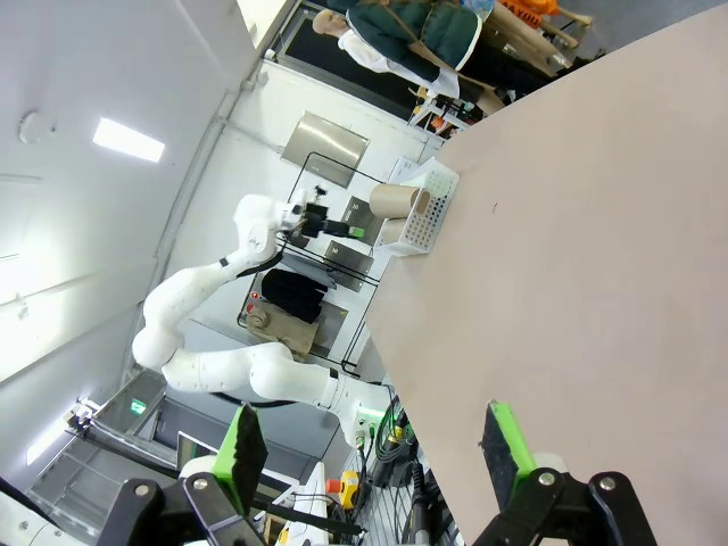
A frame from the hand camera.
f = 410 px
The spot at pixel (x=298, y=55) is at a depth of 394 centimetres.
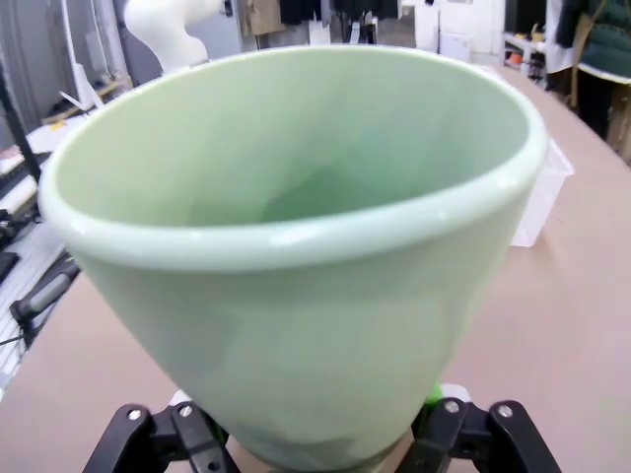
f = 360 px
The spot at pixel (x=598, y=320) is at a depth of 19 centimetres.
